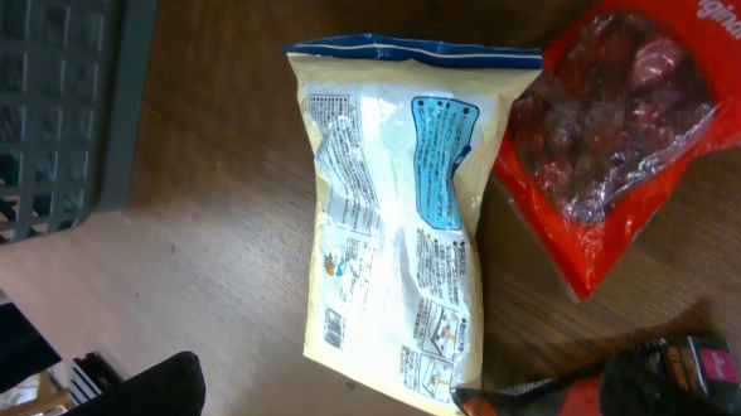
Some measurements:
For pointing at the red bag at (671, 82), the required shift in the wrist image is up.
For the fingers to line up with the red bag at (671, 82), the hand should shift 0.099 m right.
The red bag at (671, 82) lies at roughly 0.148 m from the camera.
